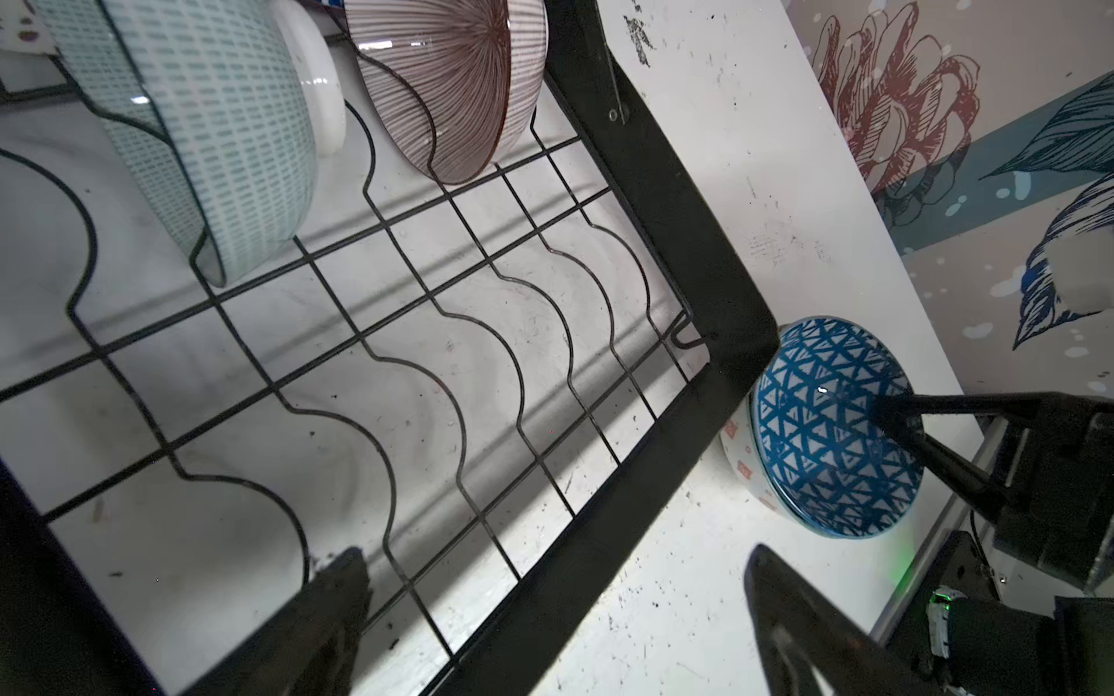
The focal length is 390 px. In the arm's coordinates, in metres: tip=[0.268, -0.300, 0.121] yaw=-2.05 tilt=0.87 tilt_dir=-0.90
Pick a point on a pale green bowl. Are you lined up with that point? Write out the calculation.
Pale green bowl: at (200, 120)
Going straight down, the gripper lands at: (454, 520)
Gap right in the picture ~ -0.089 m
Gap up in the picture ~ 0.096 m
Picture right, in the arm's axes = (cos(yaw), sin(yaw)) = (cos(-2.05), sin(-2.05)) = (-0.461, -0.887)
Picture up, in the arm's axes = (-sin(yaw), cos(yaw)) = (0.887, -0.461)
Move = gap right * picture right + gap up * picture up = -0.089 * (-0.461, -0.887) + 0.096 * (0.887, -0.461) = (0.126, 0.035) m
New position = tip + move = (0.268, -0.300) + (0.126, 0.035) = (0.394, -0.265) m
Distance to move = sqrt(0.126**2 + 0.035**2) = 0.131 m
Lined up (within 0.02 m)? 0.131 >= 0.02, so no
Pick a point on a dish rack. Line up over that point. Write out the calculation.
Dish rack: at (681, 241)
Going straight down, the gripper lands at: (454, 520)
Gap right in the picture ~ 0.112 m
Gap up in the picture ~ 0.140 m
Picture right, in the arm's axes = (cos(yaw), sin(yaw)) = (cos(-2.05), sin(-2.05)) = (-0.461, -0.887)
Picture up, in the arm's axes = (-sin(yaw), cos(yaw)) = (0.887, -0.461)
Move = gap right * picture right + gap up * picture up = 0.112 * (-0.461, -0.887) + 0.140 * (0.887, -0.461) = (0.073, -0.164) m
New position = tip + move = (0.268, -0.300) + (0.073, -0.164) = (0.341, -0.464) m
Distance to move = sqrt(0.073**2 + (-0.164)**2) = 0.180 m
Lined up before the move (within 0.02 m)? 0.180 >= 0.02, so no
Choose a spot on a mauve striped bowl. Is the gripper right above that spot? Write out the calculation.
Mauve striped bowl: at (451, 78)
Going straight down, the gripper lands at: (454, 520)
Gap right in the picture ~ -0.024 m
Gap up in the picture ~ 0.206 m
Picture right, in the arm's axes = (cos(yaw), sin(yaw)) = (cos(-2.05), sin(-2.05)) = (-0.461, -0.887)
Picture up, in the arm's axes = (-sin(yaw), cos(yaw)) = (0.887, -0.461)
Move = gap right * picture right + gap up * picture up = -0.024 * (-0.461, -0.887) + 0.206 * (0.887, -0.461) = (0.194, -0.074) m
New position = tip + move = (0.268, -0.300) + (0.194, -0.074) = (0.462, -0.374) m
Distance to move = sqrt(0.194**2 + (-0.074)**2) = 0.208 m
Lined up (within 0.02 m)? 0.208 >= 0.02, so no
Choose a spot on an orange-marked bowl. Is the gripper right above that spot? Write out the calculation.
Orange-marked bowl: at (739, 451)
Going straight down, the gripper lands at: (454, 520)
Gap right in the picture ~ 0.156 m
Gap up in the picture ~ 0.030 m
Picture right, in the arm's axes = (cos(yaw), sin(yaw)) = (cos(-2.05), sin(-2.05)) = (-0.461, -0.887)
Picture up, in the arm's axes = (-sin(yaw), cos(yaw)) = (0.887, -0.461)
Move = gap right * picture right + gap up * picture up = 0.156 * (-0.461, -0.887) + 0.030 * (0.887, -0.461) = (-0.045, -0.152) m
New position = tip + move = (0.268, -0.300) + (-0.045, -0.152) = (0.223, -0.452) m
Distance to move = sqrt((-0.045)**2 + (-0.152)**2) = 0.159 m
Lined up (within 0.02 m)? 0.159 >= 0.02, so no
